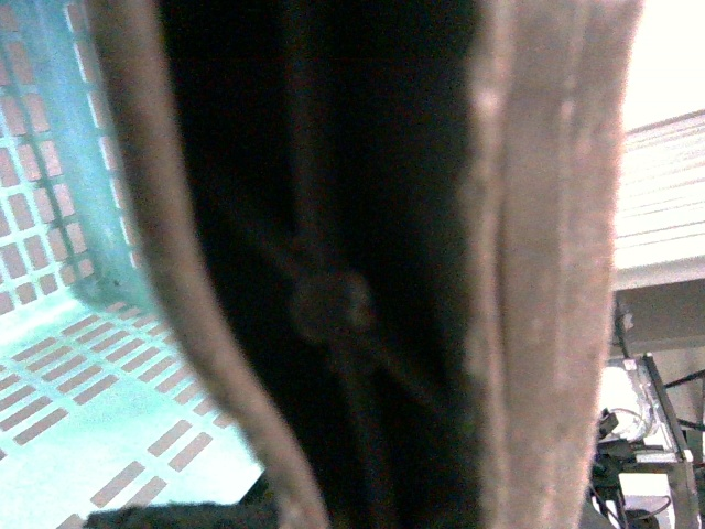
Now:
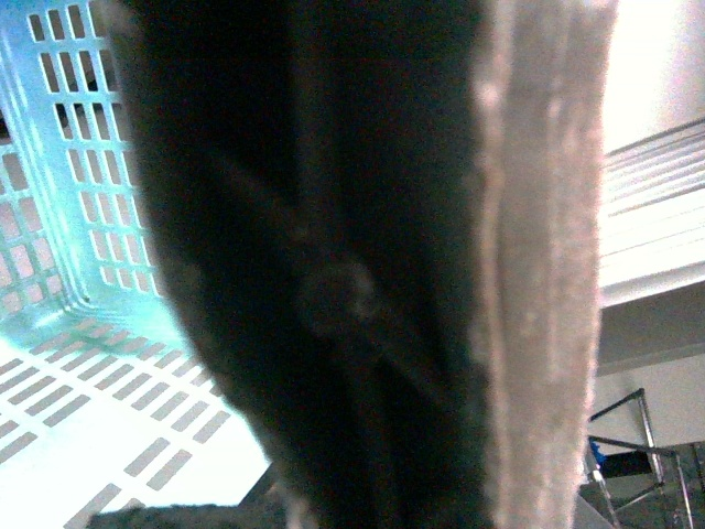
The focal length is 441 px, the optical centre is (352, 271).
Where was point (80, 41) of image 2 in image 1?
out of view
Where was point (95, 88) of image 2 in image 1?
out of view
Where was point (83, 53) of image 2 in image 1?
out of view
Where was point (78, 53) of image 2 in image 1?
out of view
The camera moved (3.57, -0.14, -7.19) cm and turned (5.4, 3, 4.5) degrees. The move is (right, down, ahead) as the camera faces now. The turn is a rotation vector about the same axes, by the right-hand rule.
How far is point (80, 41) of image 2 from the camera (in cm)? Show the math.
In image 1: out of view, so can't triangulate
Depth ≈ 26.4 cm
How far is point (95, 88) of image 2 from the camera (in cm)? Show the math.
In image 1: out of view, so can't triangulate
Depth ≈ 27.7 cm
